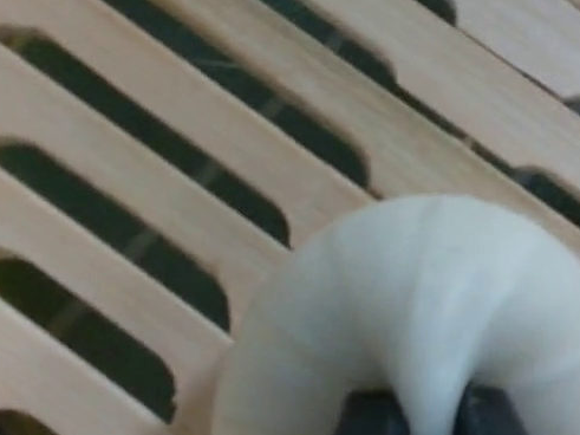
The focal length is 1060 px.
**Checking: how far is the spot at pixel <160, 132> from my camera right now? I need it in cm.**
15.9 cm.

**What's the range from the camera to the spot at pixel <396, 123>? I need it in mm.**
155 mm.

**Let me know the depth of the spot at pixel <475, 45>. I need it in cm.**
15.7 cm.

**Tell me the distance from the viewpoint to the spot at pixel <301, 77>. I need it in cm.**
15.7 cm.

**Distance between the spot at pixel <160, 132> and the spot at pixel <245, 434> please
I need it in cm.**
5.2 cm.

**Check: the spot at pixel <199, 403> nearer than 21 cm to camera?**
Yes.

